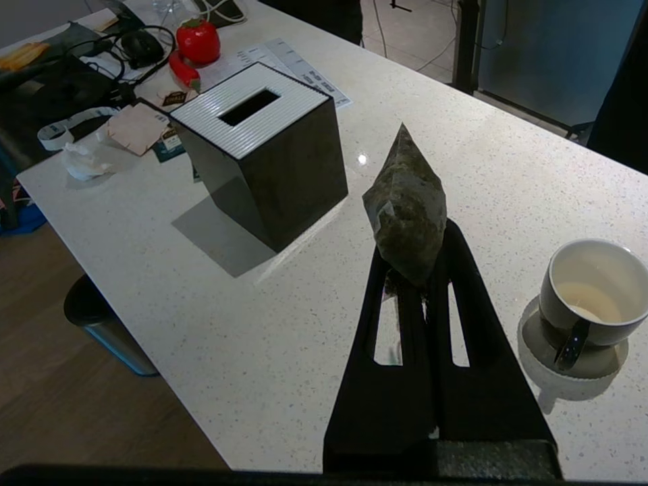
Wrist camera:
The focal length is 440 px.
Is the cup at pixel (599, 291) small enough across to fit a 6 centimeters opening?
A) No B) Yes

A)

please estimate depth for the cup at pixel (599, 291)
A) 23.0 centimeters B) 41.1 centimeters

B)

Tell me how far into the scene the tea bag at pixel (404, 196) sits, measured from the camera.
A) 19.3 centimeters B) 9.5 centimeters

B)

